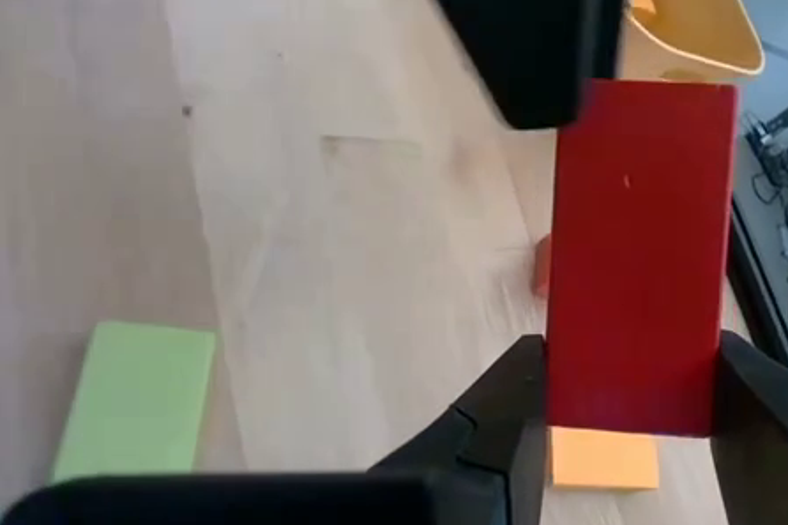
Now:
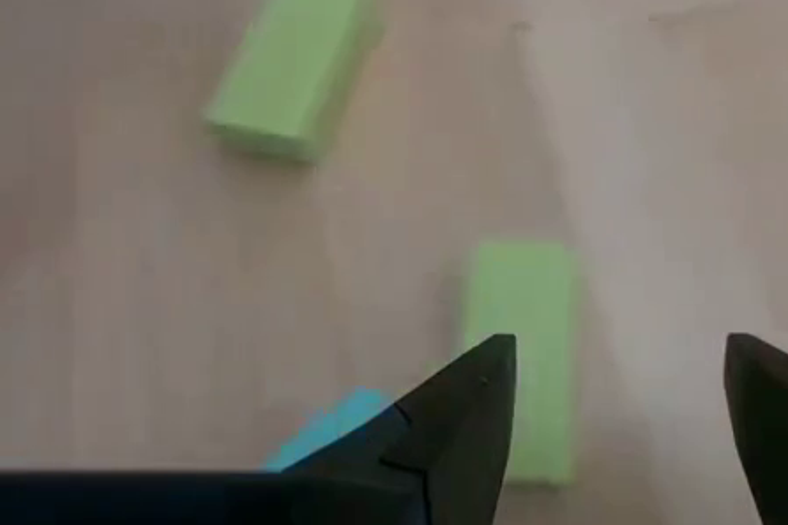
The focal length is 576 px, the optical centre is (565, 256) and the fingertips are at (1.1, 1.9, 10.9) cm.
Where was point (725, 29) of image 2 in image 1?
[383, 160]
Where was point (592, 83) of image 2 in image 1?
[258, 183]
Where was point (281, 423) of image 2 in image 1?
out of view
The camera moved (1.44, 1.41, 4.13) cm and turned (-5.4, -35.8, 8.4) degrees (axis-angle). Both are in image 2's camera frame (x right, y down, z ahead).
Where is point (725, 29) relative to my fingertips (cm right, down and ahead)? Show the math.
In image 1: (383, 160)
Lens distortion: small
Without the rotation = (383, 160) rotated by (5.4, 35.8, -8.4) degrees = (737, 103)
Parallax in y = 103 - 29 = 74 px
Pixels from centre = 103 - 256 = -153 px
Depth = (focal length × move down - pixels from centre × move ahead) / parallax = (576 × 1.41 - (-153) × 4.13) / 74 = (812.16 - (-631.89)) / 74 = 1444.05 / 74 = 19.5 cm
Right of the camera = (x - centre x) × depth / focal length = (725 - 565) × 19.5 / 576 = 5.4 cm
Down from the camera = (y - centre y) × depth / focal length = (29 - 256) × 19.5 / 576 = -7.7 cm
From the fingertips = (right, down, depth) - fingertips = (5.4, -7.7, 19.5) - (1.1, 1.9, 10.9) = (4.3, -9.6, 8.6) cm
Is that point where the fingertips would close? no
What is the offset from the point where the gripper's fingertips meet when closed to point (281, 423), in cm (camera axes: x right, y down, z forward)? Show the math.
In image 1: out of view, so can't triangulate
Depth ≈ 14.9 cm
Right of the camera = (x - centre x) × depth / focal length = (281 - 565) × 14.9 / 576 = -7.3 cm
Down from the camera = (y - centre y) × depth / focal length = (423 - 256) × 14.9 / 576 = 4.3 cm
From the fingertips = (right, down, depth) - fingertips = (-7.3, 4.3, 14.9) - (1.1, 1.9, 10.9) = (-8.4, 2.4, 4.0) cm
Is that point where the fingertips would close? no
